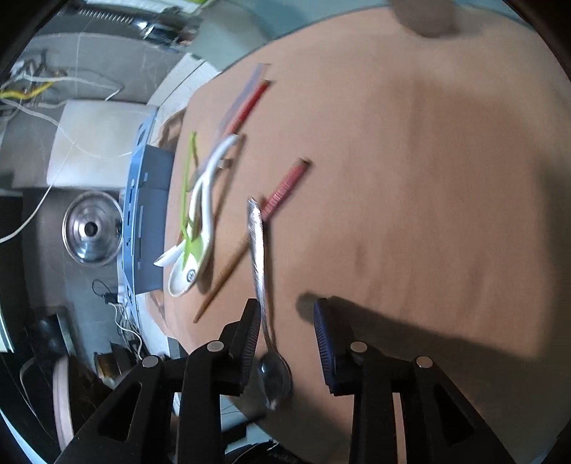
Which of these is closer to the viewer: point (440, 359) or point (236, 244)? Point (440, 359) is nearer the lens.
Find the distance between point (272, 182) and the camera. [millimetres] Looks like 152 millimeters.
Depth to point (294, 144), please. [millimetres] 138 millimeters or so.
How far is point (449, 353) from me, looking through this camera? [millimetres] Point (449, 353) sits about 76 millimeters away.
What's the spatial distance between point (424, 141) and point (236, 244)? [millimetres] 154 millimeters
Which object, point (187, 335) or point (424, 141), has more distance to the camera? Point (187, 335) is deeper.
